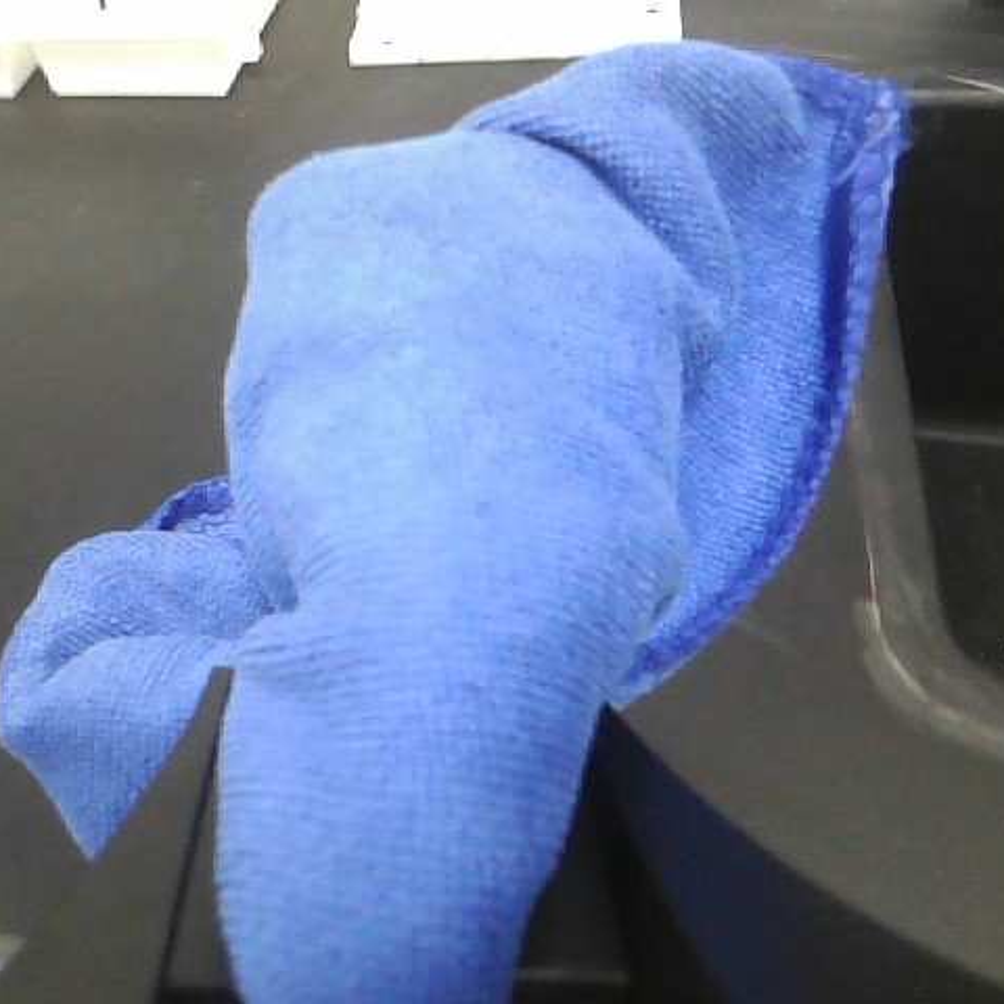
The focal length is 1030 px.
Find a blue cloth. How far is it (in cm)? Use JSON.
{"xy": [546, 354], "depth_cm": 11.4}
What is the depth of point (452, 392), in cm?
11.1
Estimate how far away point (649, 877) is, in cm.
8.3
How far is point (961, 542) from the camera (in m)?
0.741
